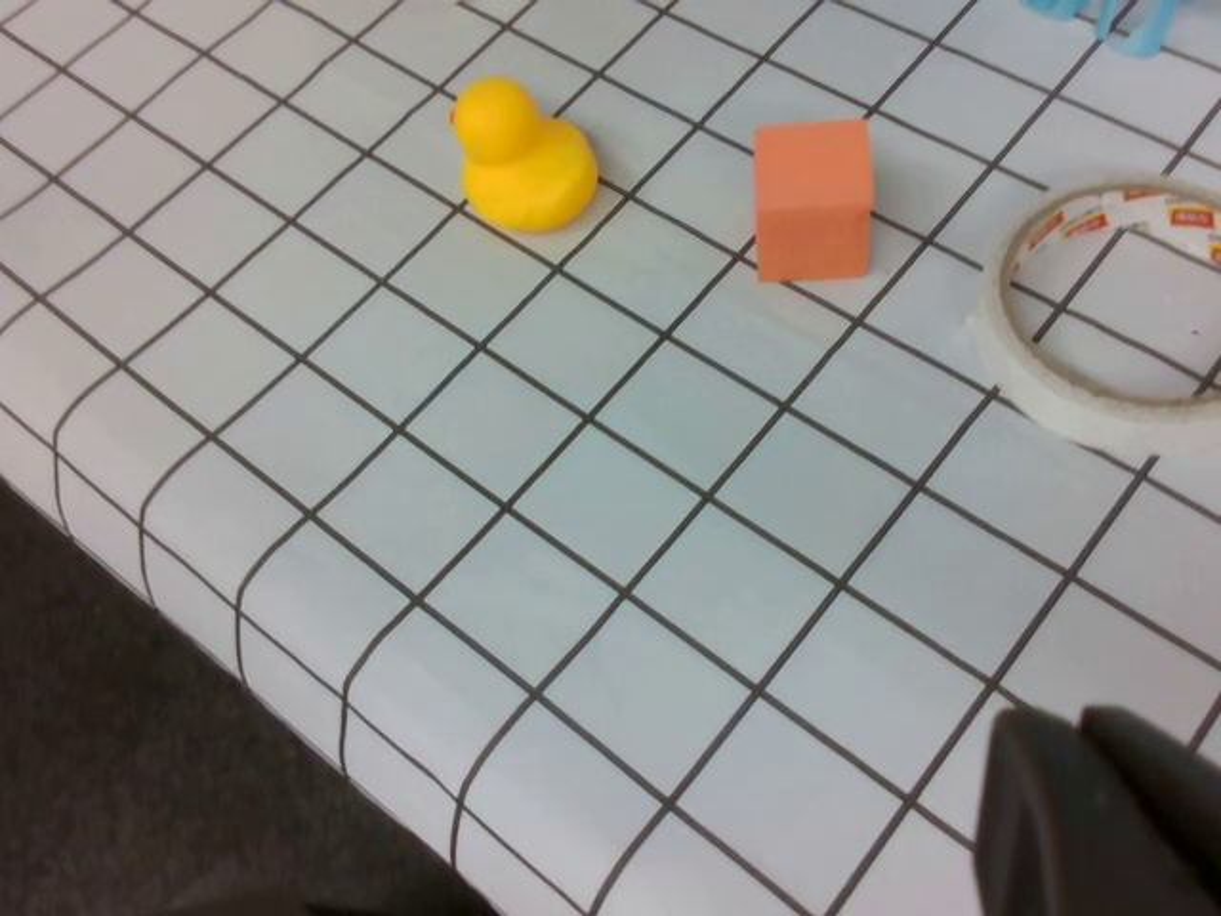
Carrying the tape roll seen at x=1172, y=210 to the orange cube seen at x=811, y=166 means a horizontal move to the left in the frame.
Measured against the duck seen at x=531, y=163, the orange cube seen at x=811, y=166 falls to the right in the image.
